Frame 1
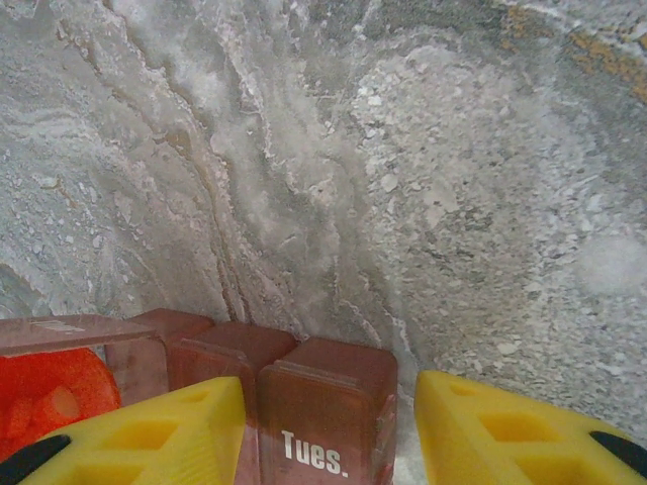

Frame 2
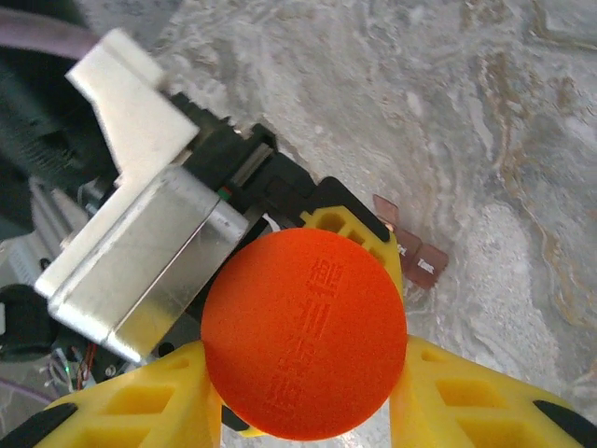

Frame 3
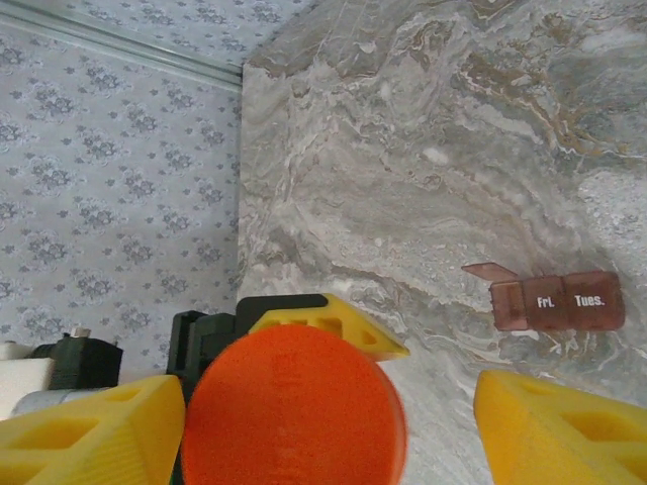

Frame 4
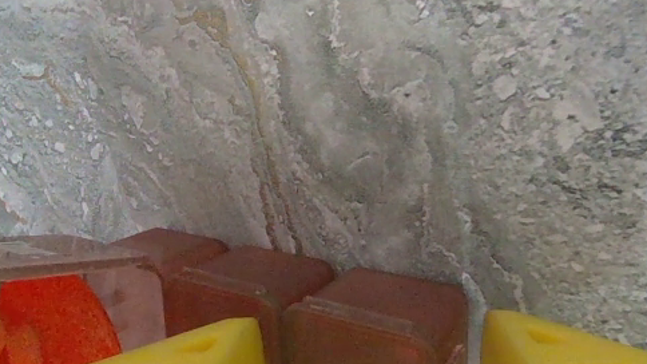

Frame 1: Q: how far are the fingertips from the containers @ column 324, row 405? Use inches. 0.3 inches.
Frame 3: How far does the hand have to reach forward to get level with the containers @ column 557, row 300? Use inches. 6.4 inches.
